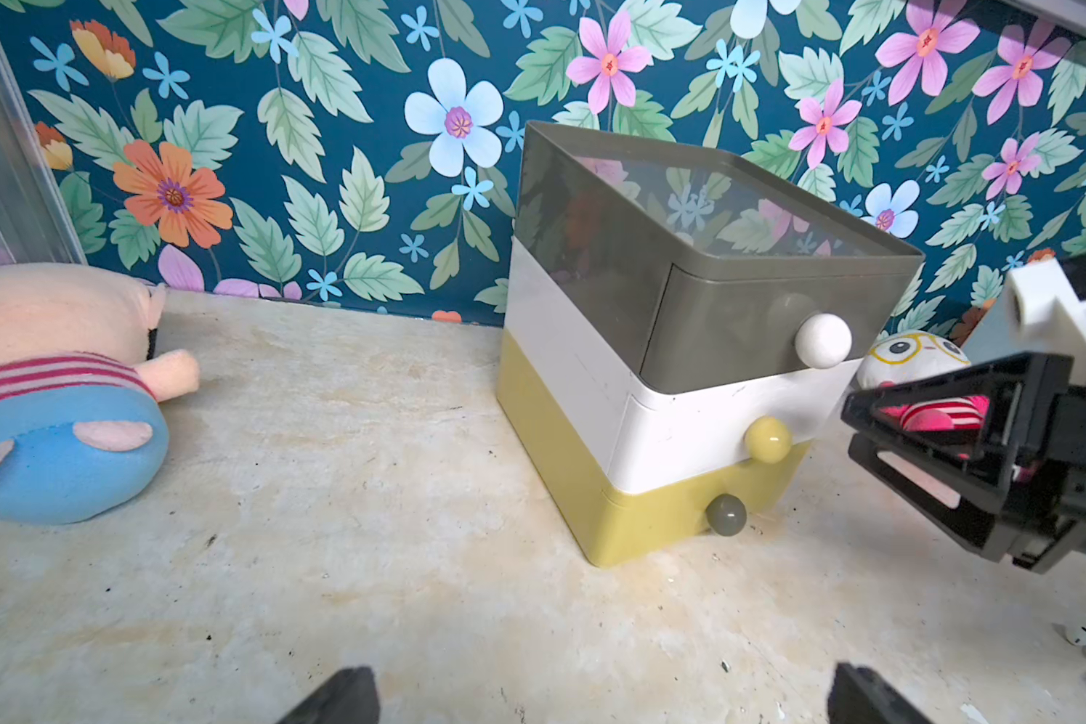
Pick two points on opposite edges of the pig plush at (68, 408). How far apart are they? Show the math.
Actual span ~ 15.4 cm
Endpoints: (68, 265), (68, 522)
Span in the image = 522 - 265 = 257 px
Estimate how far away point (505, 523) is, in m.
0.35
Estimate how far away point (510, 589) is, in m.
0.31
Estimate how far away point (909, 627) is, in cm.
37.1
